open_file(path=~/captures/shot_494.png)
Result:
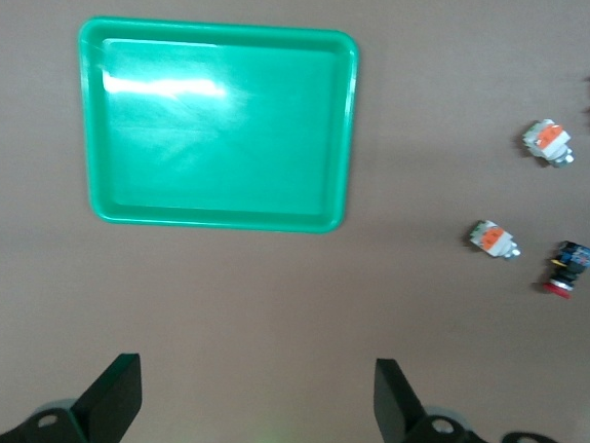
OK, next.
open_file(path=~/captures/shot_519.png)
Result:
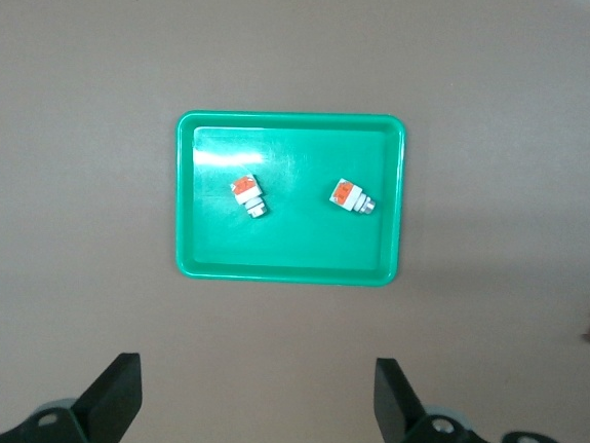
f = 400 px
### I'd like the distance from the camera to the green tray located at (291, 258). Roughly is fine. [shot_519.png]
About 63 centimeters from the camera.

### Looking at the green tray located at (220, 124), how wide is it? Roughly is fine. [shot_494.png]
34 centimeters, roughly.

